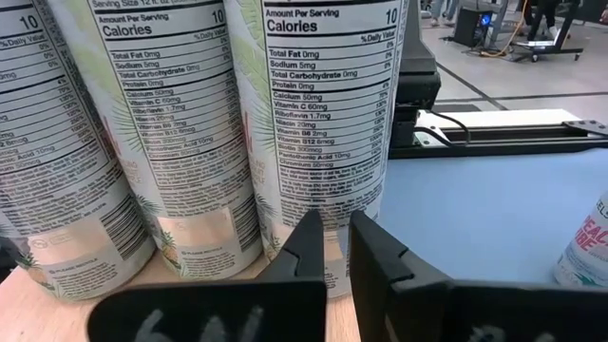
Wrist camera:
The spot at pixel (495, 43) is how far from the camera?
Around 4.295m.

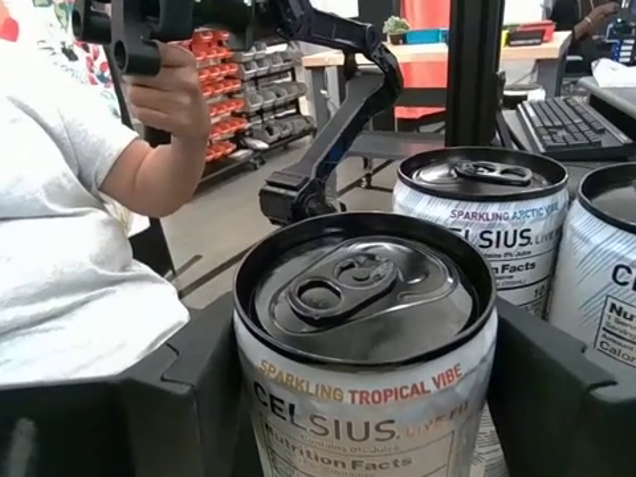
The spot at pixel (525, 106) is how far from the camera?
Around 1.092m.

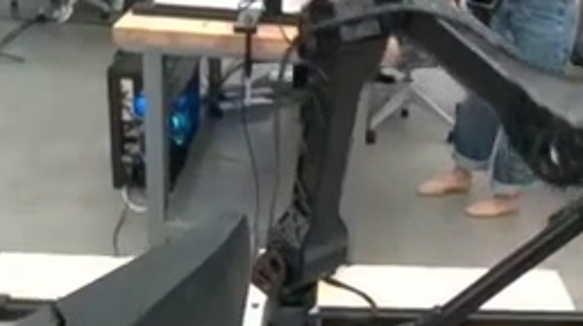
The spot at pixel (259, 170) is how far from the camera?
Around 2.800m.

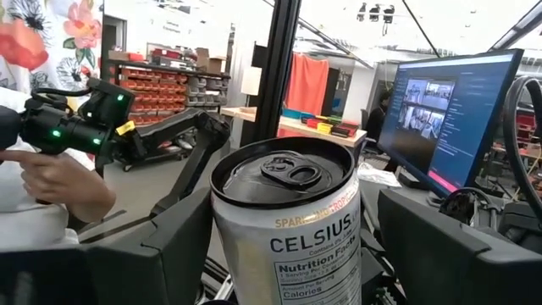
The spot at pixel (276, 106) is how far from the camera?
Around 0.459m.

